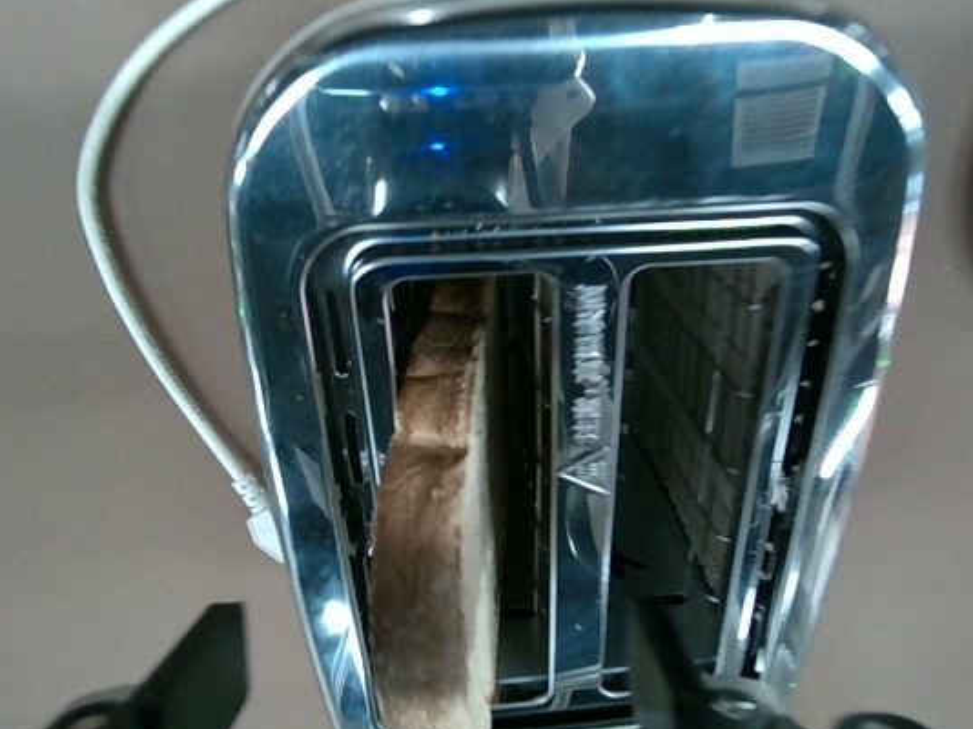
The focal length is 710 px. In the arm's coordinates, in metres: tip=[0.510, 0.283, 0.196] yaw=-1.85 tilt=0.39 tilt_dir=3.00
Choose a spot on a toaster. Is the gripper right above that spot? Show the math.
Toaster: pixel (671, 155)
Going straight down, the gripper lands at: (440, 621)
Offset right in the picture: about 0.050 m
Offset up in the picture: about 0.101 m
Picture right, in the arm's axes = (cos(yaw), sin(yaw)) = (cos(-1.85), sin(-1.85)) = (-0.276, -0.961)
Picture up, in the arm's axes = (-sin(yaw), cos(yaw)) = (0.961, -0.276)
Move = offset right * picture right + offset up * picture up = 0.050 * (-0.276, -0.961) + 0.101 * (0.961, -0.276) = (0.083, -0.076) m
New position = tip + move = (0.510, 0.283) + (0.083, -0.076) = (0.593, 0.207) m
Distance to move = sqrt(0.083^2 + (-0.076)^2) = 0.113 m
Lined up (within 0.02 m)? 0.113 >= 0.02, so no
